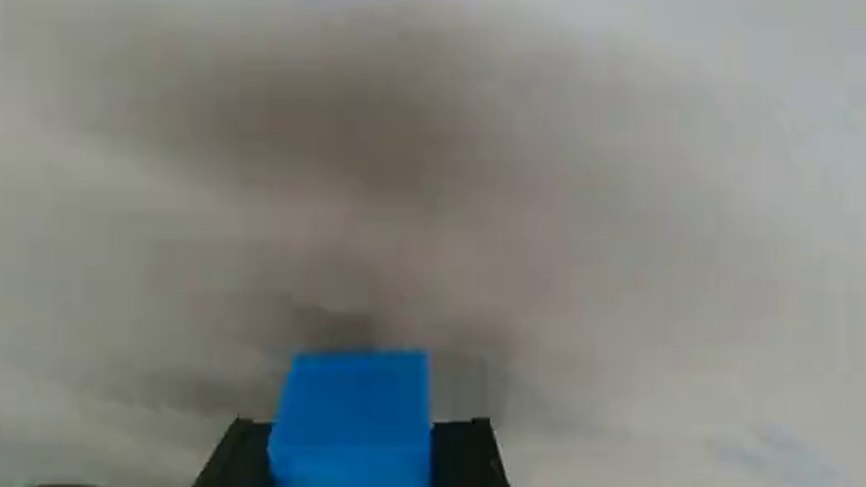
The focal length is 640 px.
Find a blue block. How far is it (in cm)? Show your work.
Position in the image: (352, 430)
Endpoints: (269, 454), (429, 454)
Apparent size = 429 − 269 = 160 px
Actual size ≈ 3.0 cm
Depth = focal length × actual size ÷ apparent size = 640 × 3.0 ÷ 160 = 12.0 cm
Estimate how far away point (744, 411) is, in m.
0.191
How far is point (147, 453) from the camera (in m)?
0.194
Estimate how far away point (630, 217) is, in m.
0.165
